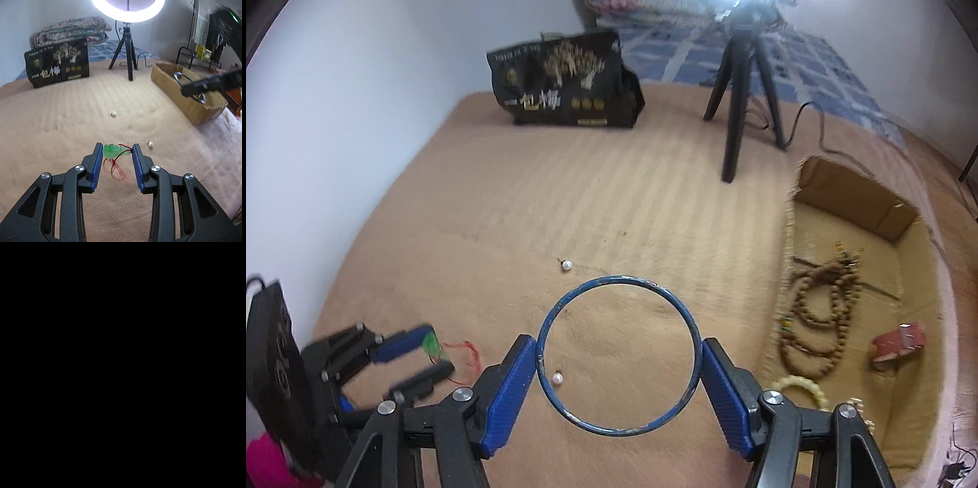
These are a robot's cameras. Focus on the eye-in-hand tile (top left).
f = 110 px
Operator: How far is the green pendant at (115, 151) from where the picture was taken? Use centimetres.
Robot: 12
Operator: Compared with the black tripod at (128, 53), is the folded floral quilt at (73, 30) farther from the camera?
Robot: yes
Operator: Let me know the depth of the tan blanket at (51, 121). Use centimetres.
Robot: 23
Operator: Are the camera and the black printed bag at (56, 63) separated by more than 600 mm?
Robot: no
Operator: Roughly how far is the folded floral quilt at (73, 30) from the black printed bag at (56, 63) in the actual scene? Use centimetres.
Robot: 78
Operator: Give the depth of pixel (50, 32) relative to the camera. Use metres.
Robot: 0.63
